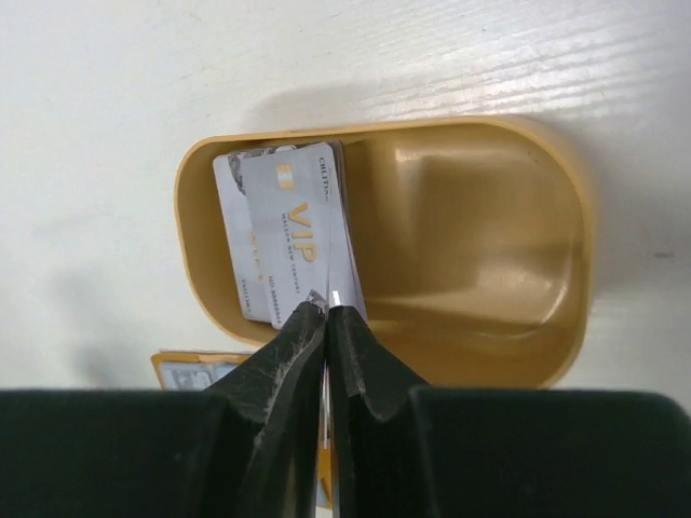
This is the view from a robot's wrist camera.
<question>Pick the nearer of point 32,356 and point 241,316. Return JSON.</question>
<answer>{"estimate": "point 241,316"}</answer>
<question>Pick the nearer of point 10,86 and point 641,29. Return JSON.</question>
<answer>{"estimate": "point 641,29"}</answer>
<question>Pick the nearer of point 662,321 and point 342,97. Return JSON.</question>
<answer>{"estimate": "point 662,321"}</answer>
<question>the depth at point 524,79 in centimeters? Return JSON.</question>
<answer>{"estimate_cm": 17.4}</answer>
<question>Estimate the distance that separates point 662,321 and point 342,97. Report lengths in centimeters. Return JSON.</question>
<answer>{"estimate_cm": 15.9}</answer>
